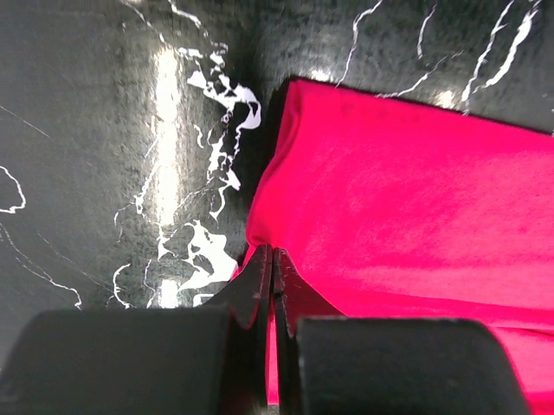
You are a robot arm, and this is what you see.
Input: how far is the red cloth @ (409, 209) in front of gripper along the direction its pointing
[cm]
Output: 2.2
Input: gripper axis vs the red cloth @ (409, 209): inside 3 cm? (Y/N)
Output: N
